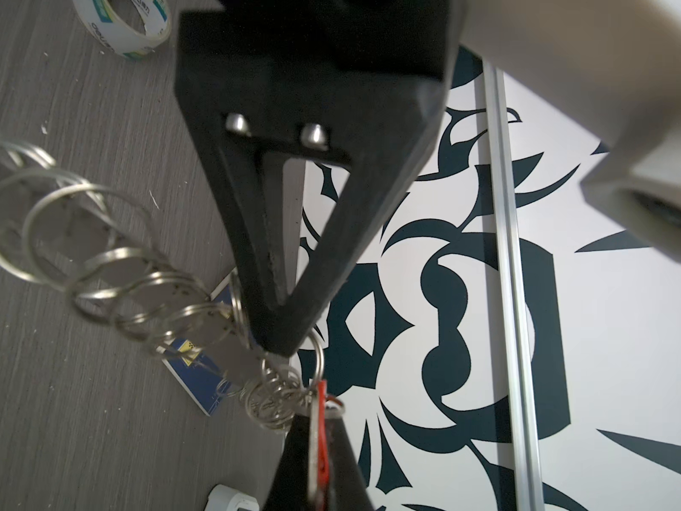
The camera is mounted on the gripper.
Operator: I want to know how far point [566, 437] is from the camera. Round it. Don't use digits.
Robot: forty-three centimetres
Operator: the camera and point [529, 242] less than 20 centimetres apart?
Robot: nope
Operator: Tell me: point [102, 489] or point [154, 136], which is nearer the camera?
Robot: point [102, 489]
